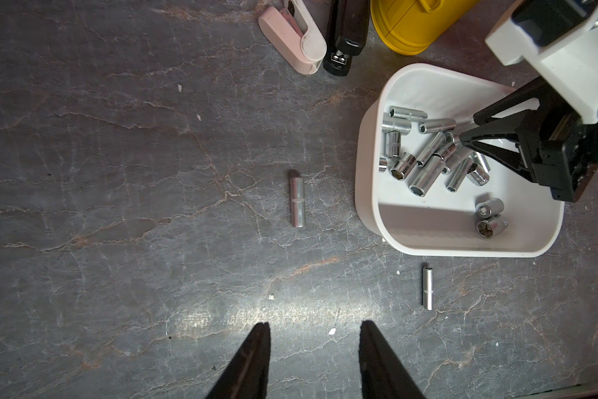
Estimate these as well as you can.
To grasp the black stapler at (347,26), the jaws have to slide right.
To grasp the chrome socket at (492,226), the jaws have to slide right.
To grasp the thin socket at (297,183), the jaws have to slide left.
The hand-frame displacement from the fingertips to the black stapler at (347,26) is 3.1 centimeters right, 12.9 centimeters up and 19.6 centimeters forward.
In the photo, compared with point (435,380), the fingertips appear higher.
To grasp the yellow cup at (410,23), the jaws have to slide right.
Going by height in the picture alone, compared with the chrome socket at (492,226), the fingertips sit lower.
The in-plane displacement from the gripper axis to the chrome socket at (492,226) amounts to 22.7 centimeters right and 6.8 centimeters down.
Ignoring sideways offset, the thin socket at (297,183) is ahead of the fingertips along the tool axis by 15.5 centimeters.
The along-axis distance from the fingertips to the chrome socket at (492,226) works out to 18.5 centimeters.
